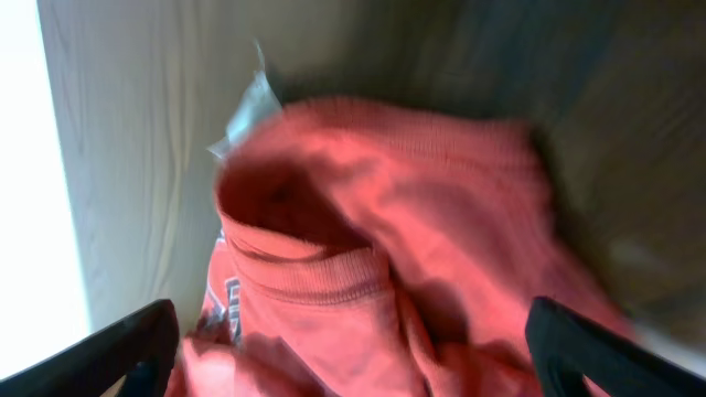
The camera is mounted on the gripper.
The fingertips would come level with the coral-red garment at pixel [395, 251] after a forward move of 4.3 cm.
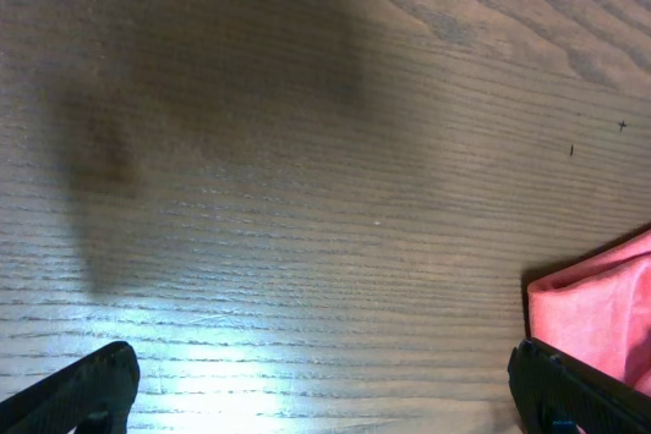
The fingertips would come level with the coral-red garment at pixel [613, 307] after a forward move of 10.0 cm.
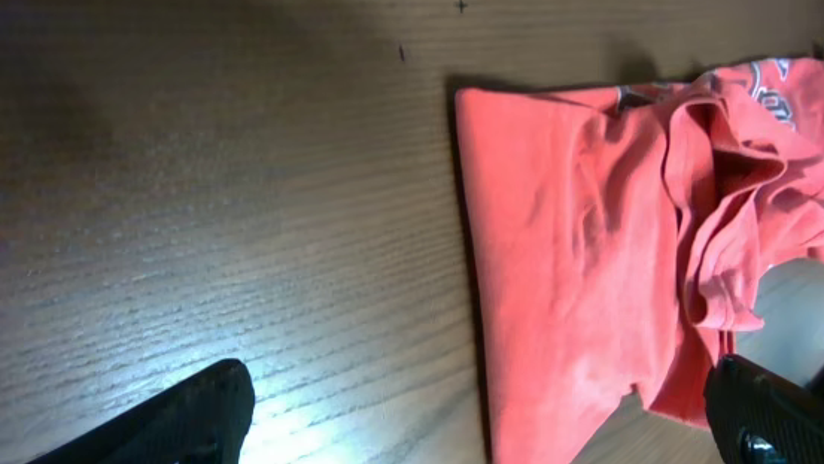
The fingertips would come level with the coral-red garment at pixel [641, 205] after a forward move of 14.8 cm.
